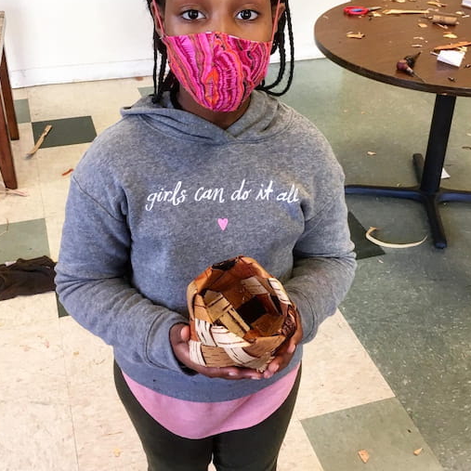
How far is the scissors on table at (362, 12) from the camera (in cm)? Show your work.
Edges: (342, 9), (380, 9)
Physical span ~ 14.6 cm
Apparent span = 380 - 342 = 38 px
Focal length ~ 600 px
Depth = focal length * physical span / apparent span = 600 * 14.6 / 38 = 230.5 cm
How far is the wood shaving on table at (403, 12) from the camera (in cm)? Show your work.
Edges: (382, 11), (429, 11)
Physical span ~ 18.2 cm
Apparent span = 429 - 382 = 47 px
Depth = focal length * physical span / apparent span = 600 * 18.2 / 47 = 232.3 cm
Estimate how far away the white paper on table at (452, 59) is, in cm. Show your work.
Edges: (437, 54), (463, 60)
Physical span ~ 8.2 cm
Apparent span = sqrt((463 - 437)**2 + (60 - 54)**2) = 27 px
Depth = focal length * physical span / apparent span = 600 * 8.2 / 27 = 182.2 cm
